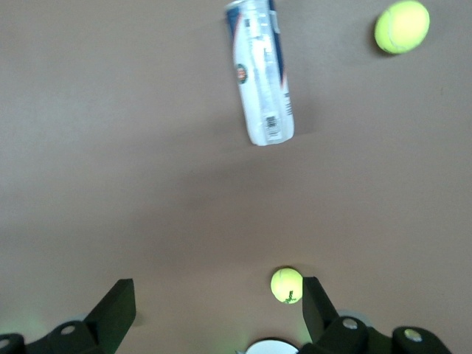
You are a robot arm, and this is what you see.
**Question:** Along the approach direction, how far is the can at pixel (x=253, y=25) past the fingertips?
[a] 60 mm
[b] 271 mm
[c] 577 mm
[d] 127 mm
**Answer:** b

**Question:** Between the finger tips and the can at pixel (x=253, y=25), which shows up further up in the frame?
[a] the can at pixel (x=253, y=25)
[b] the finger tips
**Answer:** a

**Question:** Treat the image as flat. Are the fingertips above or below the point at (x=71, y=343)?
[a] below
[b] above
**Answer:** b

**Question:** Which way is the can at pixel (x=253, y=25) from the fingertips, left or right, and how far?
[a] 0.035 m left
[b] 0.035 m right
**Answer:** b

